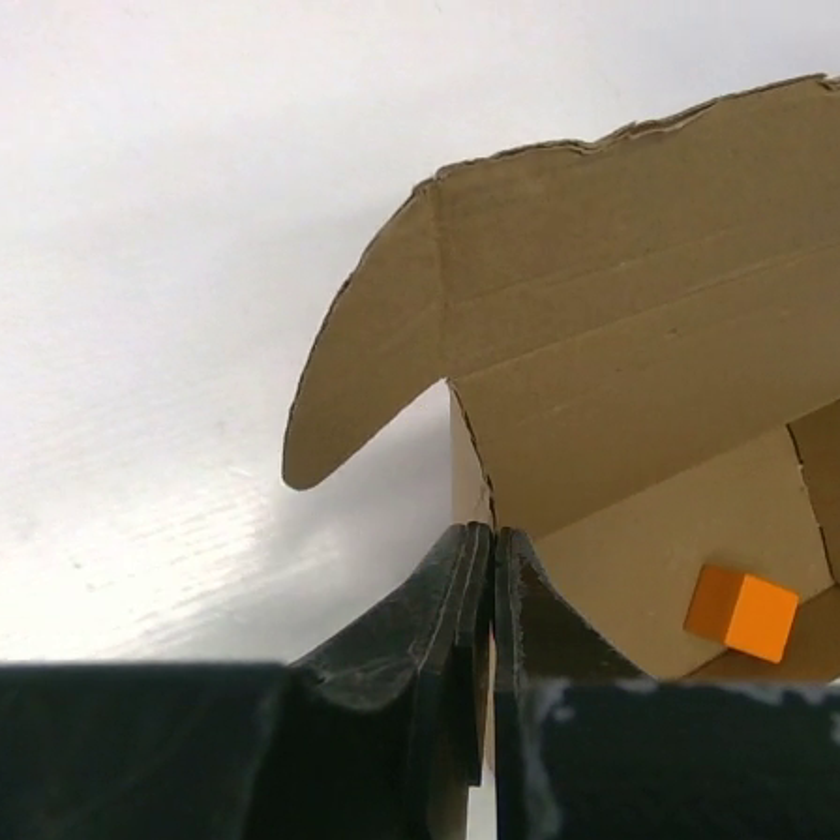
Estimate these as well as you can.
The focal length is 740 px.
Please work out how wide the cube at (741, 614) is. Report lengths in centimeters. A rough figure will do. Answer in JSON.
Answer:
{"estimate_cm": 4}
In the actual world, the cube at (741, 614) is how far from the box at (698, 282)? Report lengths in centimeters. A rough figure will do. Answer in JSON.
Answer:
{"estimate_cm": 17}
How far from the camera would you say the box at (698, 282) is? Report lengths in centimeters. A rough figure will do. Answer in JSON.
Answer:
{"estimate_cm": 15}
